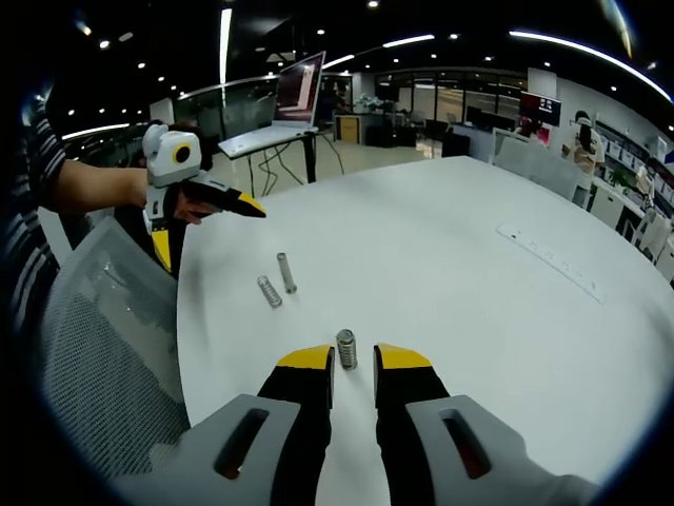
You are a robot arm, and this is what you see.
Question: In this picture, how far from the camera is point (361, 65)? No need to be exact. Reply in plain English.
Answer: Point (361, 65) has a depth from the camera of 15 feet.

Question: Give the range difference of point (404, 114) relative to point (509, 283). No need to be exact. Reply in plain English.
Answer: Behind point (509, 283), at a greater camera distance, sits point (404, 114), by 14 feet.

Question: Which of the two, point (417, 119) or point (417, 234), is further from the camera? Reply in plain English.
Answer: Looking at point (417, 119) and point (417, 234), the one further back is point (417, 119).

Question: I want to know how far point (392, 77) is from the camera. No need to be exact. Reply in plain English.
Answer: The camera is separated from point (392, 77) by 15 feet.

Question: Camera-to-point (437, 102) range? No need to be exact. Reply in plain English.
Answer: The camera depth at point (437, 102) is 14 feet.

